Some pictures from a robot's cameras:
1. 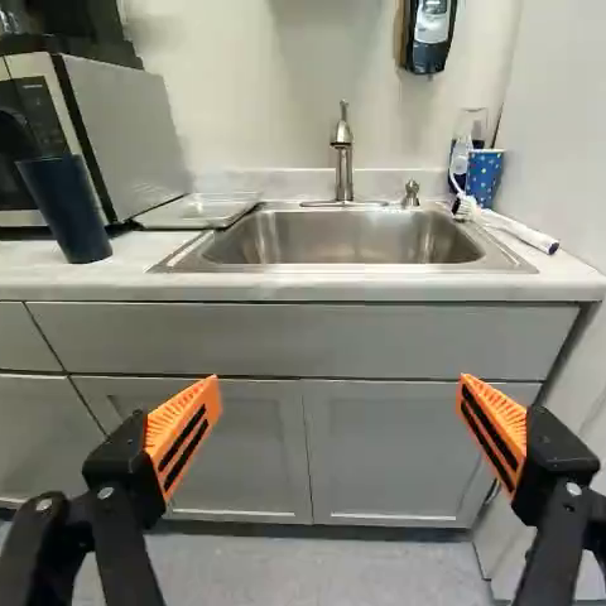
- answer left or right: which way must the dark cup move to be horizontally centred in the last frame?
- right
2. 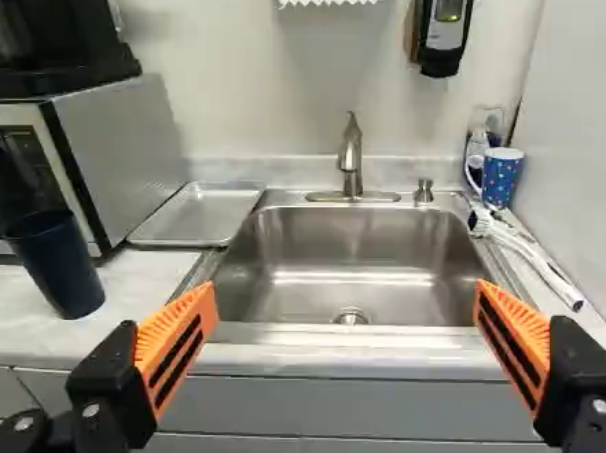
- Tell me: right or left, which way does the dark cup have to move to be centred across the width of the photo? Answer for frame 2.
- right
